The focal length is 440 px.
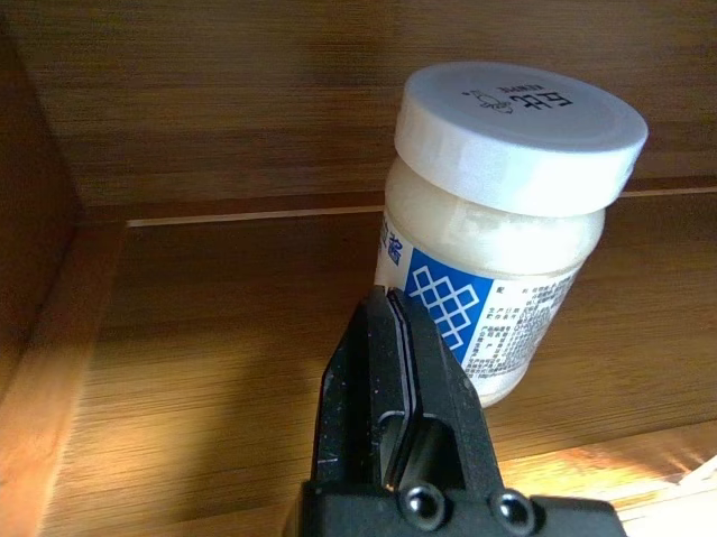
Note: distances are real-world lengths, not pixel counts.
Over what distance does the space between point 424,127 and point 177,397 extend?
121mm

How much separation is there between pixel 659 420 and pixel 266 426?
5.51 inches

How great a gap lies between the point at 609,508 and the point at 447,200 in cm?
6.9

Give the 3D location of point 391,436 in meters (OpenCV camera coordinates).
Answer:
(0.005, 0.027, 0.071)

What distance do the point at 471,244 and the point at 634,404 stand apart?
110mm

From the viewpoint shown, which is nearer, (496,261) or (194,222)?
(496,261)

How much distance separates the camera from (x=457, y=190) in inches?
3.93

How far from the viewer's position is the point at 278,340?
0.174 meters

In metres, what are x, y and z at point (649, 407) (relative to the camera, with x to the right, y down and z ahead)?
(0.108, 0.052, 0.163)

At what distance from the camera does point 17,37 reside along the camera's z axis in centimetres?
17.4

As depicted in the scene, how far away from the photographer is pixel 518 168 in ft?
0.301

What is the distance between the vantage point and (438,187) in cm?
10.6

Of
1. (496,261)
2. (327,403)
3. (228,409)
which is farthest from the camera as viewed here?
(228,409)

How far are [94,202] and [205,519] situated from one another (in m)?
0.177

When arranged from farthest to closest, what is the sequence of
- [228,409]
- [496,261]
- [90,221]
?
[90,221]
[228,409]
[496,261]

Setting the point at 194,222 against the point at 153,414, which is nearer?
the point at 153,414

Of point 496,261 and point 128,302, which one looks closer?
point 496,261

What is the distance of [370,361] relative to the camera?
78mm

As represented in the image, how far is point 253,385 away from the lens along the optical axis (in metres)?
0.158

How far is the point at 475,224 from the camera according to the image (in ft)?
0.345

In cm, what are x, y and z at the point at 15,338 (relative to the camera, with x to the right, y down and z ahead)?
(-12.4, 2.5, 15.8)

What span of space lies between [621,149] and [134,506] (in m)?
0.154

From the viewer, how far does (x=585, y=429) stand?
0.504 feet
